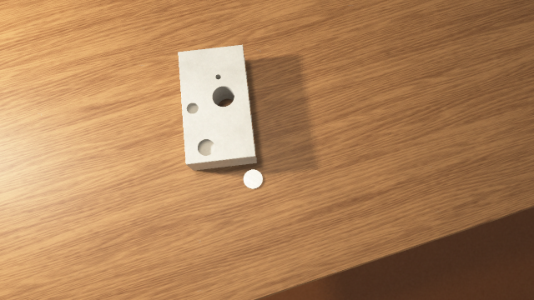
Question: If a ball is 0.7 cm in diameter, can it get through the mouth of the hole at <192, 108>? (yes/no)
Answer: yes

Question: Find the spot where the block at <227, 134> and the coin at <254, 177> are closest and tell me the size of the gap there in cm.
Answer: 0.8

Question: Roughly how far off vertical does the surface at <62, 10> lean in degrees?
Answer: 90

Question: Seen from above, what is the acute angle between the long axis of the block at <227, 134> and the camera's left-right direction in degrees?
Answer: 83

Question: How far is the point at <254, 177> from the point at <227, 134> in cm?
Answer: 6.5

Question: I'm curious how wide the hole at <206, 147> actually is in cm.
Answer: 1.9

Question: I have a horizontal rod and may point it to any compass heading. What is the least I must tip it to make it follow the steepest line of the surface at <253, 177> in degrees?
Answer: 0

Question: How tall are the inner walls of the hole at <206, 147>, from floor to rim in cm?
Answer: 0.8

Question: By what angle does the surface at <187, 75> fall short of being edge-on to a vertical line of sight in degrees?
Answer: 90

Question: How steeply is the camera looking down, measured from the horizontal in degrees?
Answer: 77

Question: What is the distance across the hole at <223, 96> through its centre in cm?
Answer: 2.6

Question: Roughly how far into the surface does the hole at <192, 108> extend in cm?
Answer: 0.9

